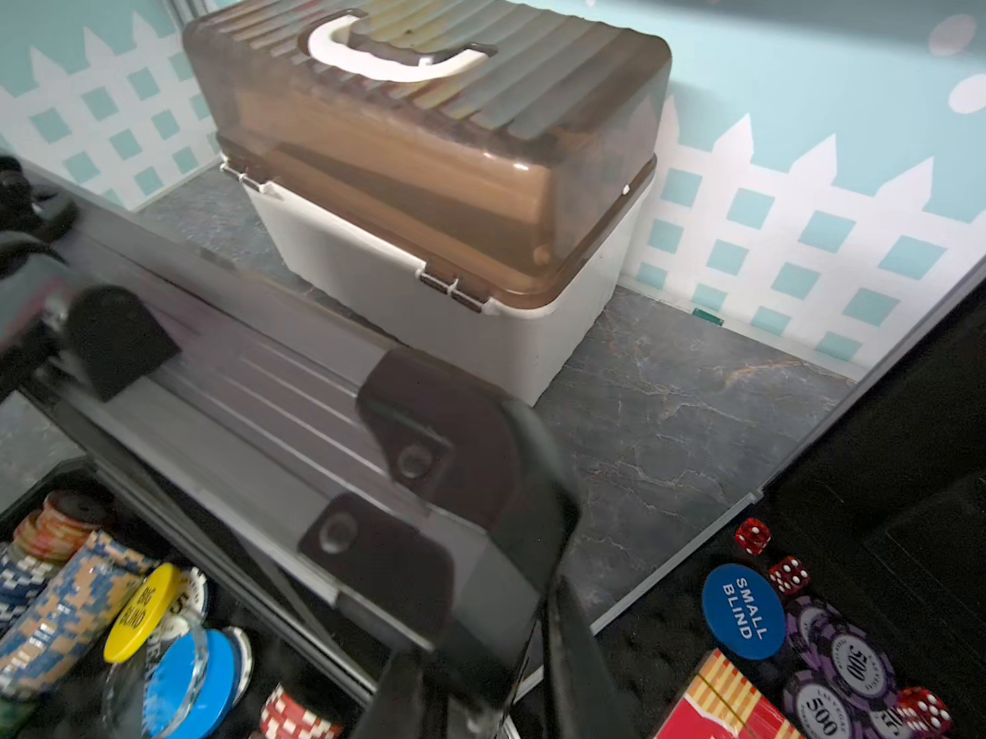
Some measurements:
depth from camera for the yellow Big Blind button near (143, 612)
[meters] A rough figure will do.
0.26 meters
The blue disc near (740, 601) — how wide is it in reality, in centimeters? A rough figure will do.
5 centimeters
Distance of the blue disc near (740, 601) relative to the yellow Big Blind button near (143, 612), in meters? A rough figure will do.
0.35 meters
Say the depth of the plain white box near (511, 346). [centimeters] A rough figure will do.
32 centimeters
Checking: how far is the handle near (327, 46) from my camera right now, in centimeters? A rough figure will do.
29 centimeters
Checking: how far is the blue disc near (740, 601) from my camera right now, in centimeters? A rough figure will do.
28 centimeters
